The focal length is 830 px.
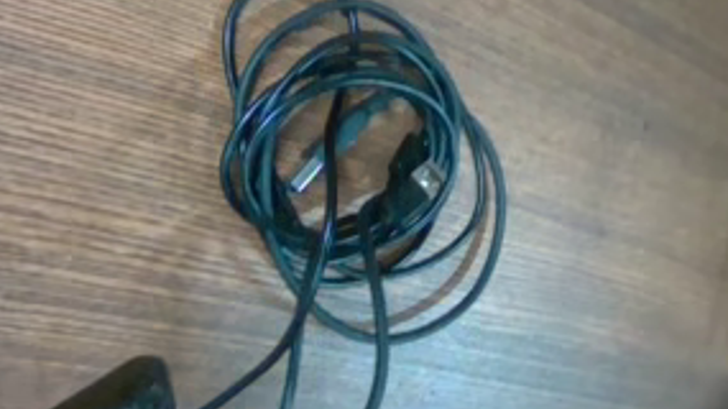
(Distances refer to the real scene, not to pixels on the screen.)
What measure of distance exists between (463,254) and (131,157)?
0.14 metres

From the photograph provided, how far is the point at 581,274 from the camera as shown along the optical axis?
0.37 metres

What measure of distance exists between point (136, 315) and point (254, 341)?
0.135 feet

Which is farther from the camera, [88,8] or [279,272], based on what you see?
[279,272]

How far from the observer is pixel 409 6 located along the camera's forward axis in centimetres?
32.1

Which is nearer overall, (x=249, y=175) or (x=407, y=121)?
(x=249, y=175)

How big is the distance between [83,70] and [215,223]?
2.55 inches

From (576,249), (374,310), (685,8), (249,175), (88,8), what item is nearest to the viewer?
(88,8)

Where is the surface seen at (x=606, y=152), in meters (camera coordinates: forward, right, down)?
(0.378, 0.114, -0.024)

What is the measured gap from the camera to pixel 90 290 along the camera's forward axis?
0.894 feet

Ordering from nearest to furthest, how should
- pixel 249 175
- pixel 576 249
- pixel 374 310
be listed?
pixel 249 175 < pixel 374 310 < pixel 576 249

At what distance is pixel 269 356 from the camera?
302mm

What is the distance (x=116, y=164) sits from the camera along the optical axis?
0.895 feet

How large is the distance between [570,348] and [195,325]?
17.2 centimetres

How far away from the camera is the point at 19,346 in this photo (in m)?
0.26

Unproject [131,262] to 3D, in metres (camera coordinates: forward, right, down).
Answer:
(0.278, -0.072, 0.017)

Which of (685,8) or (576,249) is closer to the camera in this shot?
(576,249)

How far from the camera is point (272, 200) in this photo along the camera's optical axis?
29.7 centimetres

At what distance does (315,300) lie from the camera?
309 mm

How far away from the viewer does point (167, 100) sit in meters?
0.28

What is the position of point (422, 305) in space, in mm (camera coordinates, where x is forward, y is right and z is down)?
(333, 24, 39)

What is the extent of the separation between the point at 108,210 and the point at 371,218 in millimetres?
90

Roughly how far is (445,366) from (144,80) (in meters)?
0.16
